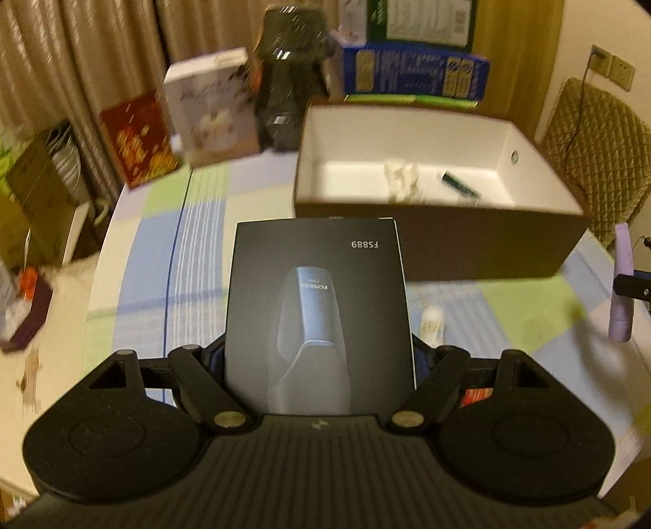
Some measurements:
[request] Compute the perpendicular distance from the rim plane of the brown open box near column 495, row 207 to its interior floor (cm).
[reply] Roughly 12 centimeters
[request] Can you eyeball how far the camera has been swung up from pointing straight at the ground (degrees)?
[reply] Roughly 39 degrees
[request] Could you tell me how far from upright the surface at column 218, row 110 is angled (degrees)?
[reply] Roughly 0 degrees
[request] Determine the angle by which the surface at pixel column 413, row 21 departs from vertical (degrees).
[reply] Roughly 0 degrees
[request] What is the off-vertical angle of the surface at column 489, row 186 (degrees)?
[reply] Roughly 88 degrees
